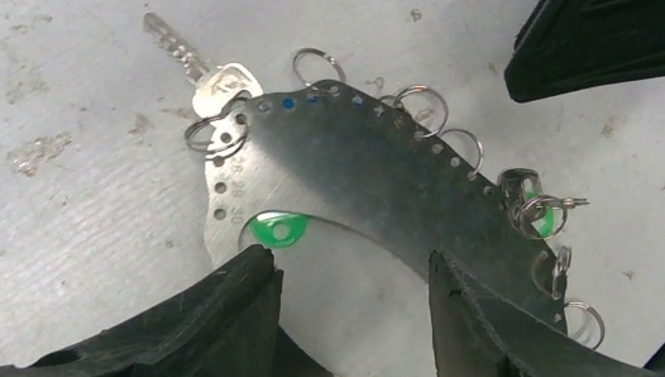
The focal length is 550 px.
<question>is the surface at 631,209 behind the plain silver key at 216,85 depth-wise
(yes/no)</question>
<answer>yes</answer>
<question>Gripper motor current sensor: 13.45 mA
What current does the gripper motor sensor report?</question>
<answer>13.45 mA</answer>
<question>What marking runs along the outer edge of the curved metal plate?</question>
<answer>A row of small round holes runs along its edge.</answer>
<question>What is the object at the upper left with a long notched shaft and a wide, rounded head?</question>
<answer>Key</answer>
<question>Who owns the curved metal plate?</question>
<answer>The photo can't tell.</answer>
